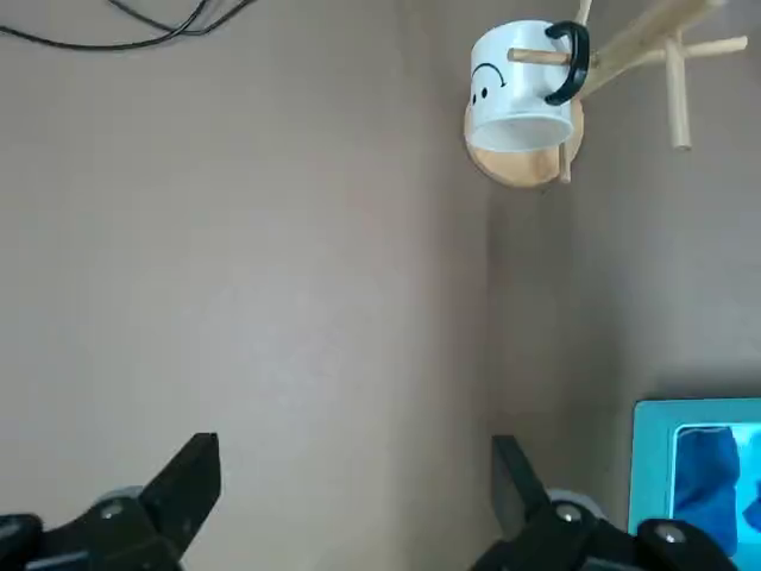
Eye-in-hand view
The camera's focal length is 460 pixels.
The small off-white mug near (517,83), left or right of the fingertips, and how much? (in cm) It comes to 11.4 centimeters to the right.
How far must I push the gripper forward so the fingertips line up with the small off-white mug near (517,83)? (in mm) 246 millimeters more.
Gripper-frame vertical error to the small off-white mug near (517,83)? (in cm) The gripper should go 19.1 centimeters up.
